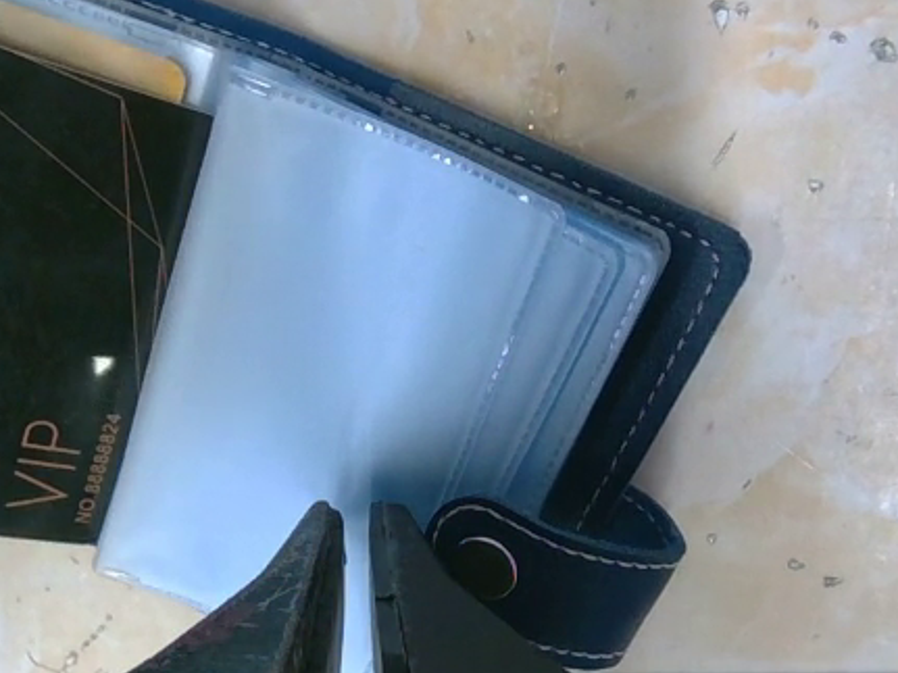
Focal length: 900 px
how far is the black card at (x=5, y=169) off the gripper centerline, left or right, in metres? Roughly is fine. From here, 0.05m left.
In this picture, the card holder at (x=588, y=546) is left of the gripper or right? Right, judging by the image.
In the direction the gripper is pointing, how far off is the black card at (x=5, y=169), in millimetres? That'd be 31mm.
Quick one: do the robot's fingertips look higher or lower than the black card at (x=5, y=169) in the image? The robot's fingertips are lower in the image.
